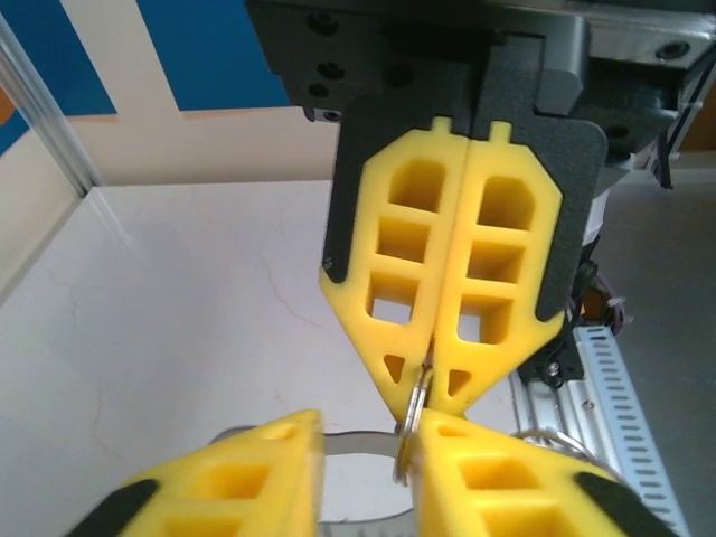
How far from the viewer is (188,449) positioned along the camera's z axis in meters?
0.47

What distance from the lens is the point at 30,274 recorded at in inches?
26.74

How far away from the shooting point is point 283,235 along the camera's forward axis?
0.69m

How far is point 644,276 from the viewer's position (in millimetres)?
582

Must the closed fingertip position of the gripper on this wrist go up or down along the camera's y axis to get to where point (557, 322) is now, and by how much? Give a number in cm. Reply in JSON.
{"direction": "up", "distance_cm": 2.4}

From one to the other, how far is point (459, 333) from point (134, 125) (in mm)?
828

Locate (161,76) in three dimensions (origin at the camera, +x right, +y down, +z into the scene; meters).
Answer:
(-0.313, -0.304, 0.694)

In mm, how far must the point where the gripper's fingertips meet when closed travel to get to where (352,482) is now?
387

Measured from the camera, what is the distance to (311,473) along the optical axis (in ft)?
0.28

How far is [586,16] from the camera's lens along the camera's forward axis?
0.292ft

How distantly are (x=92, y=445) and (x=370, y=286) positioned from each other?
1.733ft

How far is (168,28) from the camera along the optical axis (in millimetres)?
641

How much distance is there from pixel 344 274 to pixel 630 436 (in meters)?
0.48

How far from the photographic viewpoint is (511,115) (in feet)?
0.28

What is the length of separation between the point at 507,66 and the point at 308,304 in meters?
0.53

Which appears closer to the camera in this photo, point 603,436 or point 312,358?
point 603,436

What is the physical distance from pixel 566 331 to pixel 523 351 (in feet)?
1.56

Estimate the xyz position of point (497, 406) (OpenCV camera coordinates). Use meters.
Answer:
(0.152, 0.152, 0.479)

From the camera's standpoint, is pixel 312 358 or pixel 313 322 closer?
pixel 312 358

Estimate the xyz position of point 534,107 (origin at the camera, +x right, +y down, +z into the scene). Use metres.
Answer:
(0.034, -0.031, 0.085)

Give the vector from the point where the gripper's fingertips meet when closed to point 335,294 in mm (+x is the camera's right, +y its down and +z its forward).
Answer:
(-7, -29, -1)

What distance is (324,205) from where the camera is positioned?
0.73 meters

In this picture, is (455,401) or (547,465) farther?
(455,401)

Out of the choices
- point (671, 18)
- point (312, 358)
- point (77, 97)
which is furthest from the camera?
point (77, 97)

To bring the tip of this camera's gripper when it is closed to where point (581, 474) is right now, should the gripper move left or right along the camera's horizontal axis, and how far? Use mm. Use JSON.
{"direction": "right", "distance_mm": 31}

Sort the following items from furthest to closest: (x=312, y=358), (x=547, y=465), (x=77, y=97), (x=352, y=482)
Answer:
(x=77, y=97), (x=312, y=358), (x=352, y=482), (x=547, y=465)

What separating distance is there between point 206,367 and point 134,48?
19.63 inches
